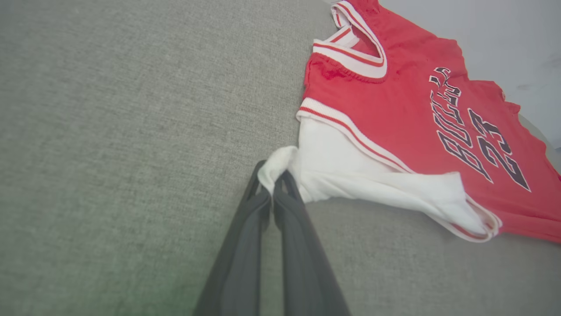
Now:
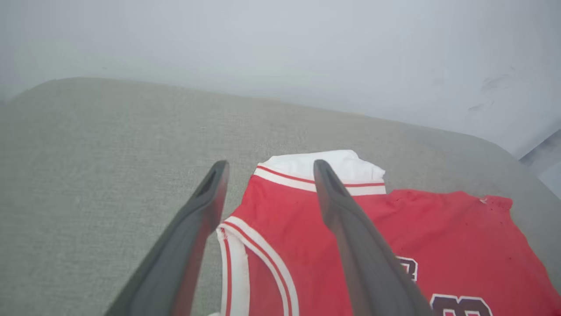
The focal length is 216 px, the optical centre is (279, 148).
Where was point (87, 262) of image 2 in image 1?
[83, 87]
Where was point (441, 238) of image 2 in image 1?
[517, 188]
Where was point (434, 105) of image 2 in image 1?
[499, 67]
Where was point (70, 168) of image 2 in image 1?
out of view
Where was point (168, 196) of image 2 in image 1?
[205, 44]
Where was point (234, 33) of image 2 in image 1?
out of view
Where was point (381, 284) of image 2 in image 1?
on the gripper
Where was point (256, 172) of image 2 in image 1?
[318, 53]
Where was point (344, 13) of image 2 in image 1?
out of view
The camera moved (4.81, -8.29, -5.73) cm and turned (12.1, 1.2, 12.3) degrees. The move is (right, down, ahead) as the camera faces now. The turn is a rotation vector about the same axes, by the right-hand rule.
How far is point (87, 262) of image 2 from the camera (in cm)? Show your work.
In image 1: (83, 87)
Lens distortion: too large to triangulate
Estimated depth ~ 17.6 cm
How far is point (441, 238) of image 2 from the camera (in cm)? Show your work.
In image 1: (517, 188)
Lens distortion: too large to triangulate
Estimated depth ~ 27.1 cm
